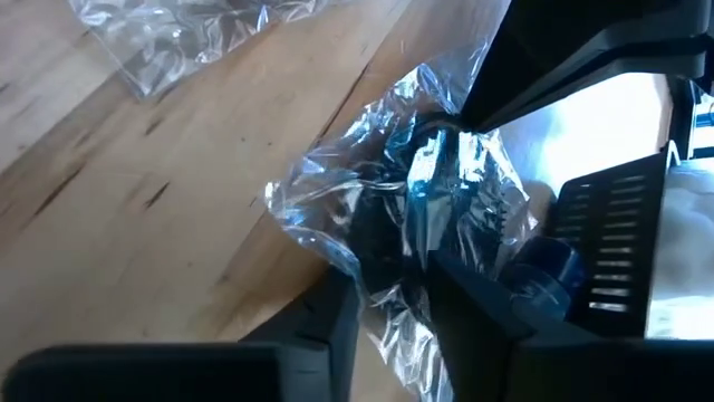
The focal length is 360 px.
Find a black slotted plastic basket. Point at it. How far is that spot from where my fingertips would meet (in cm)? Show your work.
Where the fingertips would meet: pixel (399, 262), depth ≈ 10.9 cm
Black slotted plastic basket: pixel (604, 219), depth ≈ 17.0 cm
Ahead = object depth − fingertip depth = 17.0 − 10.9 = 6.1 cm
Right of the fingertips ≈ 10.3 cm
Down from the fingertips ≈ -1.0 cm
Distance = √(ahead² + right² + down²) = √(6.1² + 10.3² + (-1.0)²) = 12.0 cm
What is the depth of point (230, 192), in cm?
8.8
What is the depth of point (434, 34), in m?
0.14
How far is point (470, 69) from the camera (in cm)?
14.9
